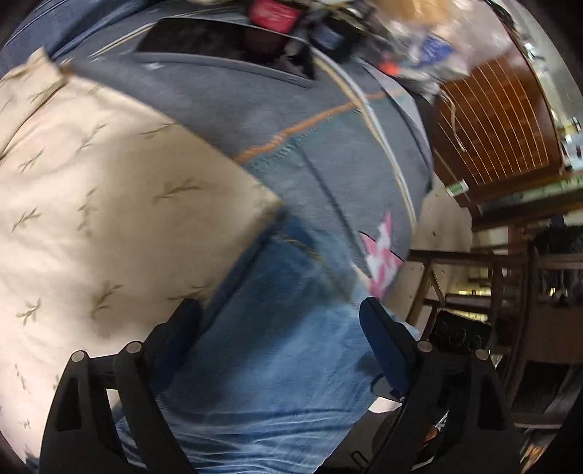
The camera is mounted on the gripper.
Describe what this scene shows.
A close view from above shows blue and grey-blue denim-like fabric beside a cream cloth with a small plant-like print. Dark gripper parts reach in from the bottom, and a black object and some other items lie at the top. Wooden furniture stands on a pale floor to the right.
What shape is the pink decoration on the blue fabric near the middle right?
It has a pointed shape, like a star or a flower.
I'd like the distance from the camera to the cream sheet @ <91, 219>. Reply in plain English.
From where the picture was taken, the cream sheet @ <91, 219> is about 9.4 centimetres away.
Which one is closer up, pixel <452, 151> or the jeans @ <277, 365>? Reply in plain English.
Looking at pixel <452, 151> and the jeans @ <277, 365>, the camera sits closer to the jeans @ <277, 365>.
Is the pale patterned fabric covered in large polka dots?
No, it has small sprig-like marks.
